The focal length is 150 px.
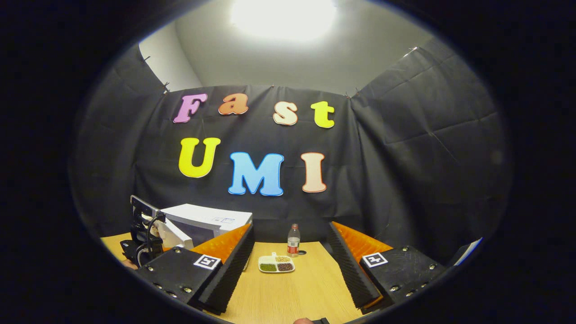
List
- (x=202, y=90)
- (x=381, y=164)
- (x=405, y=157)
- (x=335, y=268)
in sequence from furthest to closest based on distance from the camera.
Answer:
(x=202, y=90), (x=381, y=164), (x=405, y=157), (x=335, y=268)

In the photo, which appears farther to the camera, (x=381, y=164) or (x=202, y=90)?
(x=202, y=90)

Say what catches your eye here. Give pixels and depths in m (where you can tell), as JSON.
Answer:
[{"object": "table", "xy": [292, 297]}, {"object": "food tray", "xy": [276, 264], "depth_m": 0.496}, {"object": "bottle", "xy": [293, 240], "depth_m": 0.596}]

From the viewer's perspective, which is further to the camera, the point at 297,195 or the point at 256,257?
the point at 297,195

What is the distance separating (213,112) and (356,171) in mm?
1131

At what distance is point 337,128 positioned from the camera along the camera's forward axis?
1.029 metres

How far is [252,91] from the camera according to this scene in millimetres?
991

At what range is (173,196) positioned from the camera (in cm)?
72.6

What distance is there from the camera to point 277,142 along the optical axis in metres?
0.936

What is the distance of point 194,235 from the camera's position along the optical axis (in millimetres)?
451

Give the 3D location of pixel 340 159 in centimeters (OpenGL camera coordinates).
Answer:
(36.2, 4.3, -96.6)

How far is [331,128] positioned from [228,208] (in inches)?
37.55

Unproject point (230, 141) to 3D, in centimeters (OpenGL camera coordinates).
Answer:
(-38.9, 17.4, -87.9)

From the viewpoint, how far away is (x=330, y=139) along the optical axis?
1006mm

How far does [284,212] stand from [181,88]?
242.2cm

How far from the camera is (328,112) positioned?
1.052 m

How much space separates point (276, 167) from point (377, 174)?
0.635 meters

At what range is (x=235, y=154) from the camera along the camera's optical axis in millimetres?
868
